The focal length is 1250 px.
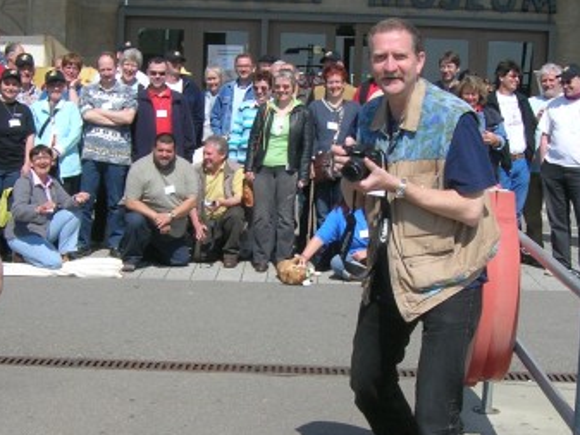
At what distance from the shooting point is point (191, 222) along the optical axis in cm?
1087

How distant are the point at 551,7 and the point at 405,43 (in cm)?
1494

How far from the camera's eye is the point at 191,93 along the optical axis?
39.5 feet

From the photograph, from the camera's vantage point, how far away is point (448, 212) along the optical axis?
4.30m

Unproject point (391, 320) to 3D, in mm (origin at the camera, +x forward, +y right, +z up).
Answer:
(4647, 380, -386)

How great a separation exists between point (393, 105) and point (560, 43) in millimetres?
14923

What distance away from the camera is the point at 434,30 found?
18.6 meters

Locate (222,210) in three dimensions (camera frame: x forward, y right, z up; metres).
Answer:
(11.08, -0.60, 0.06)

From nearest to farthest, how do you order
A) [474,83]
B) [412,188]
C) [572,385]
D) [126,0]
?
[412,188] < [572,385] < [474,83] < [126,0]

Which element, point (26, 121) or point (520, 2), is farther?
point (520, 2)

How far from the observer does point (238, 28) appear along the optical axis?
1851cm

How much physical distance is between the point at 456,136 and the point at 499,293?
0.80 meters

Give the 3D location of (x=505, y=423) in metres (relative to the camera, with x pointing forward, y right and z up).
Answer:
(6.14, 1.07, -1.03)

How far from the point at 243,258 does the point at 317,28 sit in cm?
793

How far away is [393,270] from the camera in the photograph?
4426mm

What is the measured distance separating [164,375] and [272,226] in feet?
13.0

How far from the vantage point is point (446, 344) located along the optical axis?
4.37m

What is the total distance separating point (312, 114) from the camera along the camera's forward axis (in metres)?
10.8

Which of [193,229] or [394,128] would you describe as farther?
[193,229]

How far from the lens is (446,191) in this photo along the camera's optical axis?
171 inches

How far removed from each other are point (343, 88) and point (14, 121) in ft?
9.51

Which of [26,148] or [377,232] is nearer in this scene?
[377,232]

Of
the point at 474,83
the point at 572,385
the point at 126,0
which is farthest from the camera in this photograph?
the point at 126,0
